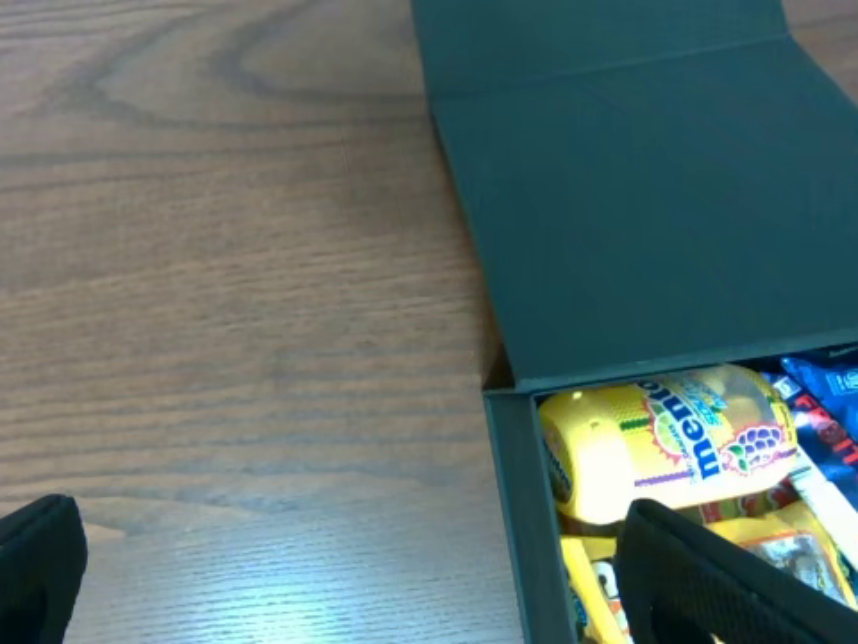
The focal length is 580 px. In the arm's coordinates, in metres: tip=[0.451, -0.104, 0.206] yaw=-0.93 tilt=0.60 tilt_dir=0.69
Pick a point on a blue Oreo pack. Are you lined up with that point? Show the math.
Blue Oreo pack: at (853, 381)
Where the gripper would land if lowered vertically: (357, 443)
Gap right in the picture ≈ 0.221 m
Gap up in the picture ≈ 0.031 m
Picture right, in the arm's axes = (cos(yaw), sin(yaw)) = (cos(-0.93), sin(-0.93)) = (0.598, -0.802)
Picture up, in the arm's axes = (-sin(yaw), cos(yaw)) = (0.802, 0.598)
Move = gap right * picture right + gap up * picture up = 0.221 * (0.598, -0.802) + 0.031 * (0.802, 0.598) = (0.157, -0.159) m
Goal = tip + move = (0.451, -0.104) + (0.157, -0.159) = (0.608, -0.263) m
Length of the move = sqrt(0.157^2 + (-0.159)^2) = 0.223 m
Lined up (within 0.02 m)? 0.223 >= 0.02, so no
